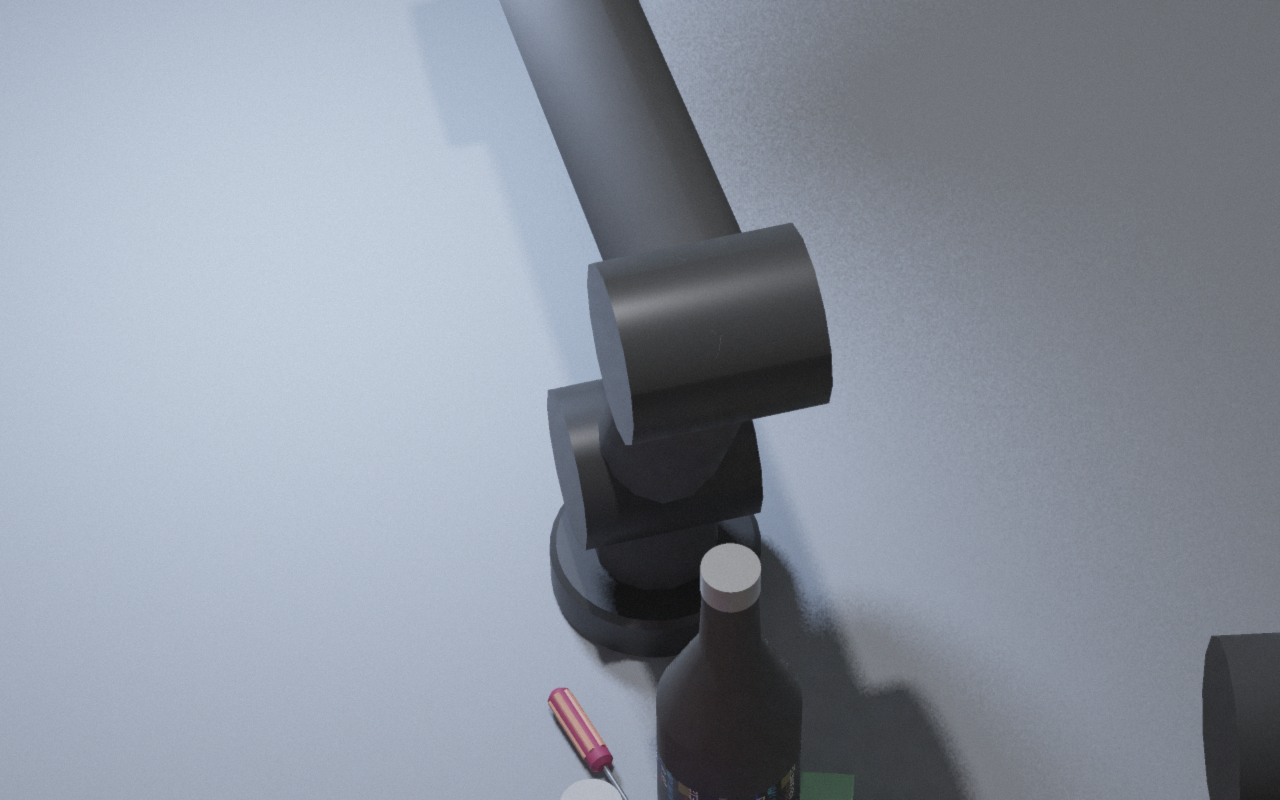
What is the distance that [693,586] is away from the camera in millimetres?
2269

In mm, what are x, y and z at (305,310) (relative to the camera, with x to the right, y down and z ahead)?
(-208, -56, 2448)

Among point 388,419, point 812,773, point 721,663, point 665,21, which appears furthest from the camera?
point 665,21

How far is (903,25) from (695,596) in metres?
0.509

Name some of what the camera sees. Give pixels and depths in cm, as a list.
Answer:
- bottle (729, 697): 199.6 cm

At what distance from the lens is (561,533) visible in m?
2.294

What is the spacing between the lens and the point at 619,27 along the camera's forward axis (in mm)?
2103

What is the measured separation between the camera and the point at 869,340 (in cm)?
242.8

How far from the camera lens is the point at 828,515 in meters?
2.344

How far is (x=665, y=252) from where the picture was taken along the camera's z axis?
76.71 inches

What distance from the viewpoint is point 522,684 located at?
7.448ft

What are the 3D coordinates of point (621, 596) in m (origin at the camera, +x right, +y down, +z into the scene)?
(-0.011, 0.113, 2.265)

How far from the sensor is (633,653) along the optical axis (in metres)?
2.275

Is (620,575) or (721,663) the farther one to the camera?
(620,575)

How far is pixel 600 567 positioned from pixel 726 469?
130 mm

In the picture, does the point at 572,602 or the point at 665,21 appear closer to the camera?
the point at 572,602

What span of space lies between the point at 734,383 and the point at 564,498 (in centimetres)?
34.2

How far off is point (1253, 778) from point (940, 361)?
2.102ft
